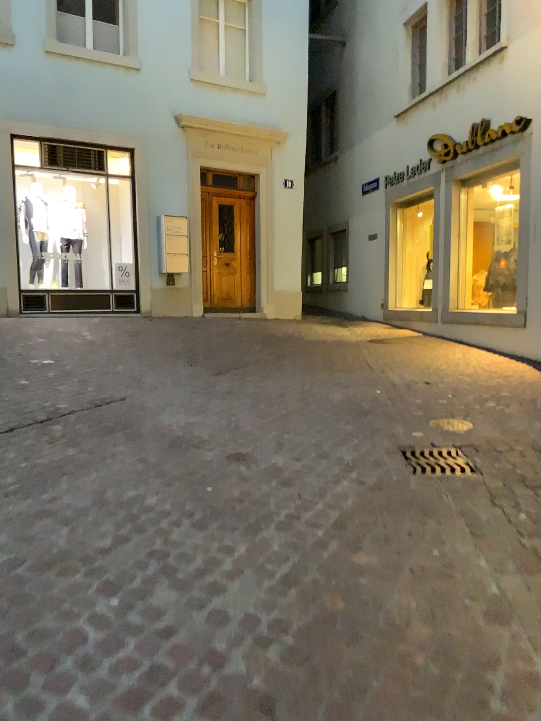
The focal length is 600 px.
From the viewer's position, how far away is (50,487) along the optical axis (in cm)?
292

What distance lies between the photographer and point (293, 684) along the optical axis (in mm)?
1693

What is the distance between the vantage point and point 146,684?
1.66 m

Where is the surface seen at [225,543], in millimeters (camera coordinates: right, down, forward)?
(-182, 791, 2471)

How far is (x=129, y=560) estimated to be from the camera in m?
2.29

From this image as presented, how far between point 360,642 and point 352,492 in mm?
1196

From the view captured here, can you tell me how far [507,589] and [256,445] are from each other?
5.94ft

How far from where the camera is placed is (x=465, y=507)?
9.55 feet

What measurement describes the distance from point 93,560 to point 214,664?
2.43 ft

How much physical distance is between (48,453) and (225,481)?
1059 millimetres

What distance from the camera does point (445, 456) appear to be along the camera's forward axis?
3.67 metres

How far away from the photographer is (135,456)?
3.41m

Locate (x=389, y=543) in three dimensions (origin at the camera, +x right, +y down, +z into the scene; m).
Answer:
(0.51, 0.81, 2.53)

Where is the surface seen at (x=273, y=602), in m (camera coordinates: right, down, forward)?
(0.01, 0.86, 2.06)

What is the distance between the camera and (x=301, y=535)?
2570 mm

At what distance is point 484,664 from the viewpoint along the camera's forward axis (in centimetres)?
181

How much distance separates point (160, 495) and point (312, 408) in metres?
2.06
